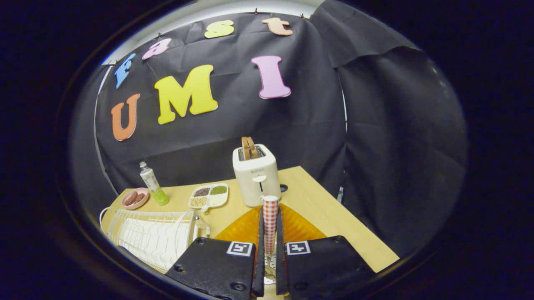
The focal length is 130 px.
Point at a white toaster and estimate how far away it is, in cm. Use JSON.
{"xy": [256, 170], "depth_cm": 33.2}
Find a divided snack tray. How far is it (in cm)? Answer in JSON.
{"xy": [210, 194], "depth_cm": 45.8}
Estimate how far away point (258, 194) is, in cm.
35.5
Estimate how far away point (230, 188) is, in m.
0.523
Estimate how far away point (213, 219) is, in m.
0.330
